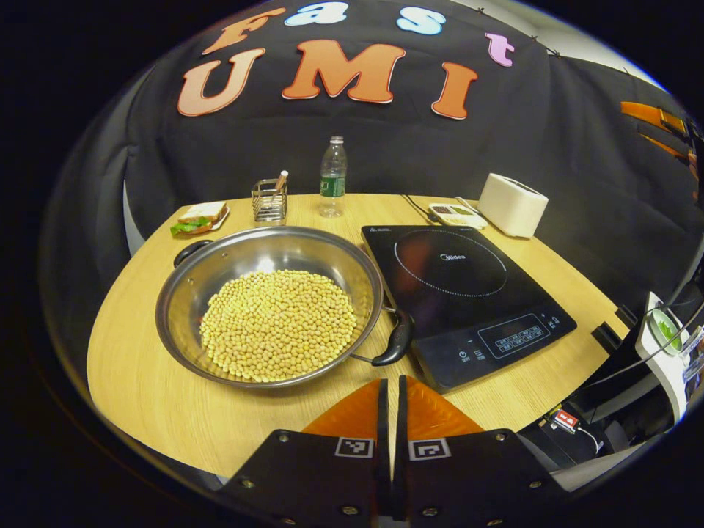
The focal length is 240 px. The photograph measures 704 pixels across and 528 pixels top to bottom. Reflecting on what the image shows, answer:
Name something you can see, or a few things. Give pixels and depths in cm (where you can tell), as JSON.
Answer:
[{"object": "wire holder", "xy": [269, 199]}, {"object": "bottle", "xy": [333, 177], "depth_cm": 52.7}, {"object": "desk", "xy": [141, 381]}, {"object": "small tray", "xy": [457, 214], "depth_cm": 62.8}, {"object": "white box", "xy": [512, 204], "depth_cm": 51.7}, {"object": "pot", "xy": [270, 304], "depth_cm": 30.6}]

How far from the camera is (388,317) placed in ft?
1.060

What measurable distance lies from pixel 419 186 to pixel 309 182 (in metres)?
0.421

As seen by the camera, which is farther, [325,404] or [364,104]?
[364,104]

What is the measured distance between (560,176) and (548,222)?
275 millimetres

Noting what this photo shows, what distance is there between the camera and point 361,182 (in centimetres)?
82.0

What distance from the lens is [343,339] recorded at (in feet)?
0.856

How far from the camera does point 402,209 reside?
686 mm

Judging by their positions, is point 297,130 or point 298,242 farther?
point 297,130

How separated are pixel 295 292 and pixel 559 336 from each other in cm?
39.6

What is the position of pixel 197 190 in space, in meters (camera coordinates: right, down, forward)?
(-0.596, -0.311, 0.707)

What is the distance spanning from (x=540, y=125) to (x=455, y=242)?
837 mm

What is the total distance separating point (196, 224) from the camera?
1.529 feet

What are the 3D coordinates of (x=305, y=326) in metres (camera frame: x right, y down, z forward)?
(-0.059, 0.087, 0.277)

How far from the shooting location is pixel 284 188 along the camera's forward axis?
18.90 inches

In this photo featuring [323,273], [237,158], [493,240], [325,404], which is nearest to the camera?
[325,404]

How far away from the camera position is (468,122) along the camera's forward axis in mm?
649

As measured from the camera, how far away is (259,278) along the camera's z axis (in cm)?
35.2
